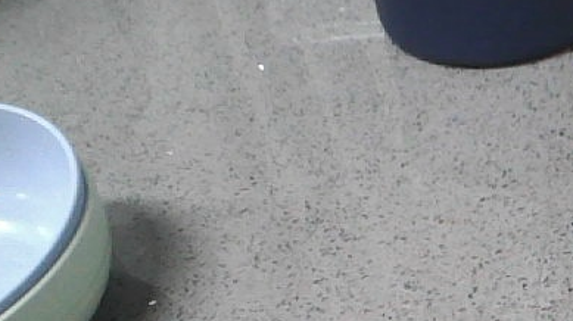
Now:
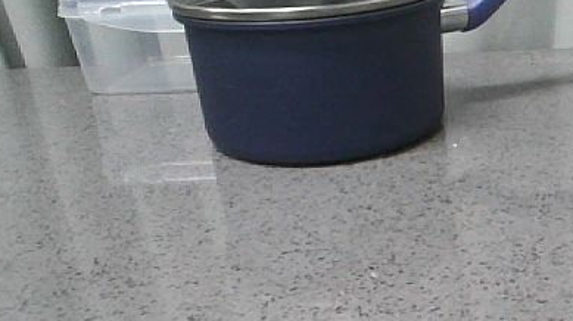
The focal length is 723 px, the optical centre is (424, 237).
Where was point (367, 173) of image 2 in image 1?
[554, 76]
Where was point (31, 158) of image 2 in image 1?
[216, 55]
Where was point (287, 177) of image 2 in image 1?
[470, 84]
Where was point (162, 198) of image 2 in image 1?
[351, 115]
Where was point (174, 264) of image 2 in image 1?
[379, 212]
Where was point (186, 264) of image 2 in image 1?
[390, 212]
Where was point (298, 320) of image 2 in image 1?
[508, 295]
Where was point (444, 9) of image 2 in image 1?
out of view
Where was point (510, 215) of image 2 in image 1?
out of view
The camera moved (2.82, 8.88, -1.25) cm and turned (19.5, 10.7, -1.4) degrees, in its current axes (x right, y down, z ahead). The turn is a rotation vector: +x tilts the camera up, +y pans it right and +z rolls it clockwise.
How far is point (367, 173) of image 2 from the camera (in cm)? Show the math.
In image 1: (554, 76)
Lens distortion: small
With the camera's turn undone = (554, 76) rotated by (-19.5, -10.7, 1.4) degrees = (416, 328)
Disparity in y = 328 - 173 = 155 px
Pixels from centre = 328 - 237 = 91 px
Depth = (focal length * move down - pixels from centre * move ahead) / disparity = (723 * 8.88 - 91 * (-1.25)) / 155 = (6420.24 - (-113.75)) / 155 = 6533.99 / 155 = 42.2 cm
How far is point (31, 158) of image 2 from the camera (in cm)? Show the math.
In image 1: (216, 55)
Lens distortion: small
With the camera's turn undone = (216, 55) rotated by (-19.5, -10.7, 1.4) degrees = (69, 295)
Disparity in y = 295 - 158 = 137 px
Pixels from centre = 295 - 237 = 58 px
Depth = (focal length * move down - pixels from centre * move ahead) / disparity = (723 * 8.88 - 58 * (-1.25)) / 137 = (6420.24 - (-72.5)) / 137 = 6492.74 / 137 = 47.4 cm
